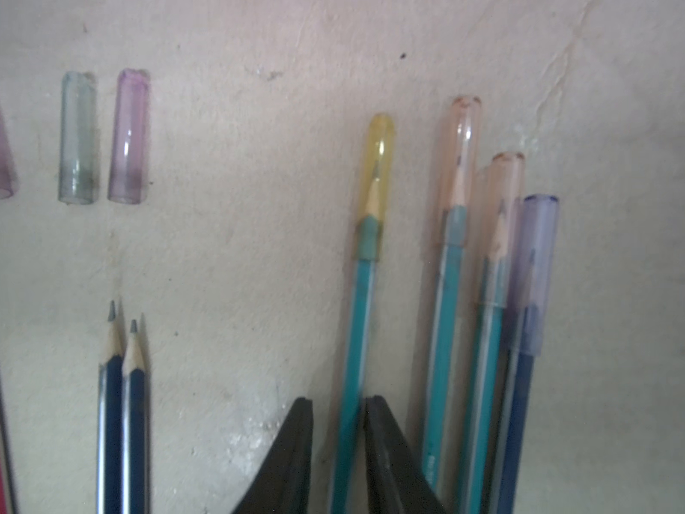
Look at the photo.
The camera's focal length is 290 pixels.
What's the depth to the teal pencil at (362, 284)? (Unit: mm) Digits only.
101
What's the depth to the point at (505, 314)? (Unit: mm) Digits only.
99
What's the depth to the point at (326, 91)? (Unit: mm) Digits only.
110
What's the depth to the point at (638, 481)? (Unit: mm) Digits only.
93
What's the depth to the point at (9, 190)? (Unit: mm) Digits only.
116
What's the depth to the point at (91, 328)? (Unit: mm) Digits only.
110
